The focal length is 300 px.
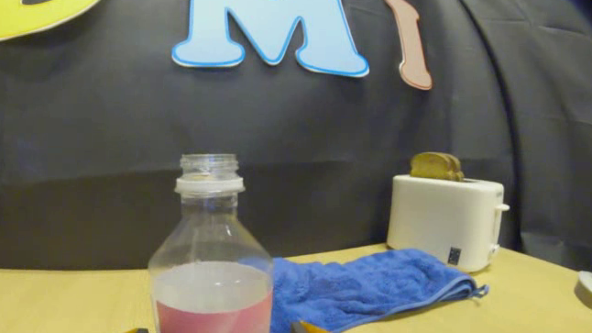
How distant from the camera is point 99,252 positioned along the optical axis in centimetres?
39.2

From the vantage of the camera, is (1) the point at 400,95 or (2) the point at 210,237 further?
(1) the point at 400,95

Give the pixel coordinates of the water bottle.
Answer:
[212, 309]

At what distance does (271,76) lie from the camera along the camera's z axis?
1.654ft

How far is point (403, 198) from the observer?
56.4 cm

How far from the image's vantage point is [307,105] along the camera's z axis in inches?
20.96

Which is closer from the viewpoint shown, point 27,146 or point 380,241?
point 27,146

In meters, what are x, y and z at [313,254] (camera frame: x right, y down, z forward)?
(0.041, 0.191, 0.551)

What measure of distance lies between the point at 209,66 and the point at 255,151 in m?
0.183

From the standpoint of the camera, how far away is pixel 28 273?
0.319 metres

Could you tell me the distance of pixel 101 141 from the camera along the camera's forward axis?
389mm

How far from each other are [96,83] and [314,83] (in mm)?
383

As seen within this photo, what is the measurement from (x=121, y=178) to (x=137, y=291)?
0.207 metres

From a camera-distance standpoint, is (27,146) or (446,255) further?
(446,255)

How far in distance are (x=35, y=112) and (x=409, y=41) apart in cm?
79.2

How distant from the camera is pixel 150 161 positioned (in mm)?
423

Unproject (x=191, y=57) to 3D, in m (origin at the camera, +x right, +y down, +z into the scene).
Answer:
(-0.160, -0.213, 0.438)

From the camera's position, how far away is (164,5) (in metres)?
0.413
